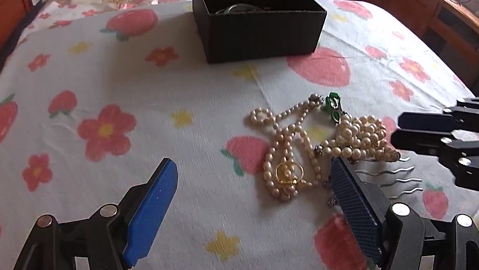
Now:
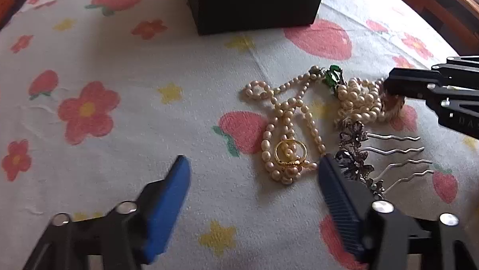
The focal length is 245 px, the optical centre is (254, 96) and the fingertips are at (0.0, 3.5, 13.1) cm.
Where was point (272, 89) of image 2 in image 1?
[274, 116]
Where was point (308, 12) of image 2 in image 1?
[309, 42]
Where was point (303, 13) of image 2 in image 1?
[304, 43]
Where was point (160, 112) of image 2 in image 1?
[173, 135]
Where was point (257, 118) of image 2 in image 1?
[260, 142]
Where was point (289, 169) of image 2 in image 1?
[288, 187]
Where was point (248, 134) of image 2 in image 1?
[252, 157]
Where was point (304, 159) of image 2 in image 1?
[301, 178]
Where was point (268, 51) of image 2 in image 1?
[271, 80]
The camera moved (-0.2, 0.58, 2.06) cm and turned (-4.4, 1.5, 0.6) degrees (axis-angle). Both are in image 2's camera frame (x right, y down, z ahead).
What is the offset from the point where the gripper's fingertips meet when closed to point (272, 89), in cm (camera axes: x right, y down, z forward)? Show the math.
Match in image 1: (274, 116)
Lens distortion: small
Without the rotation = (274, 116) rotated by (4.4, -1.5, -0.6) degrees = (268, 97)
Shift in y = 97 - 89 = 8 px, too small to triangulate
Depth by eye: about 18.7 cm
Right of the camera = (x - centre x) * depth / focal length = (272 - 254) * 18.7 / 245 = 1.4 cm
Down from the camera = (y - centre y) * depth / focal length = (89 - 96) * 18.7 / 245 = -0.5 cm
From the fingertips = (right, down, depth) - fingertips = (1.4, -0.5, 18.7) - (0.0, 3.5, 13.1) = (1.4, -4.0, 5.6) cm
Would closing now pinch that exact spot? no
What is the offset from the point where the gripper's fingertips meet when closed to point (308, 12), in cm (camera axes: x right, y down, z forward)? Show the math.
Match in image 1: (309, 42)
Lens distortion: too large to triangulate
Depth by eye: about 24.2 cm
Right of the camera: about 5.7 cm
Down from the camera: about -8.8 cm
From the fingertips = (right, down, depth) - fingertips = (5.7, -8.8, 24.2) - (0.0, 3.5, 13.1) = (5.7, -12.3, 11.1) cm
Would closing now pinch that exact spot? no
